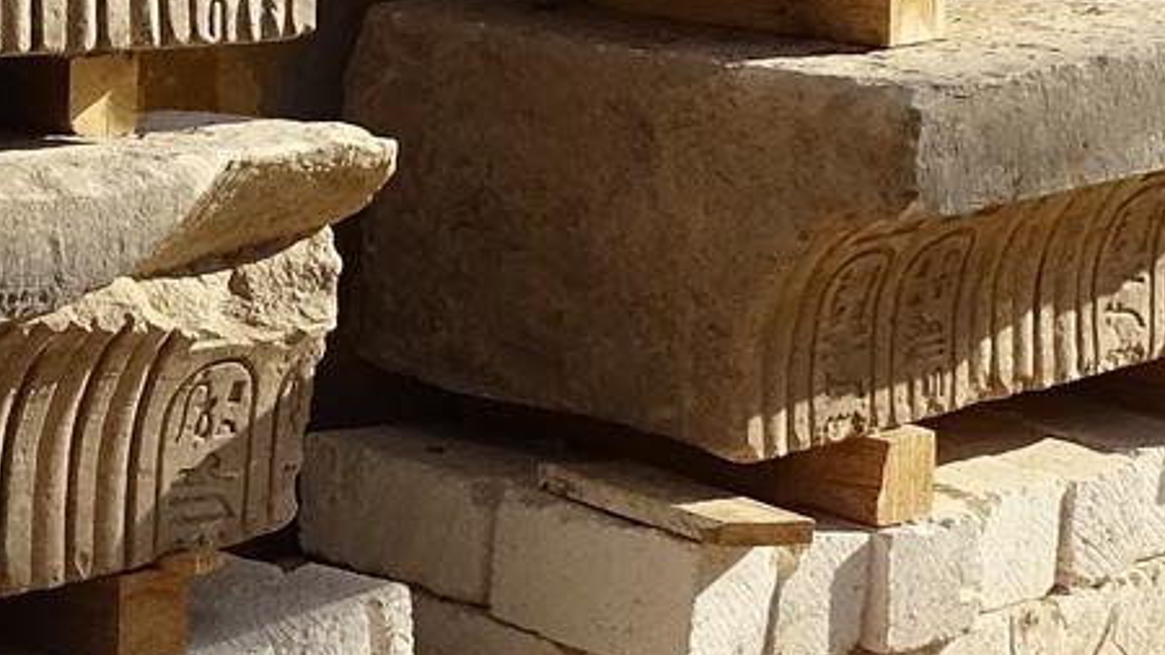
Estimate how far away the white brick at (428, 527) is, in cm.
468.8
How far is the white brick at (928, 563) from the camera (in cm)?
460.2
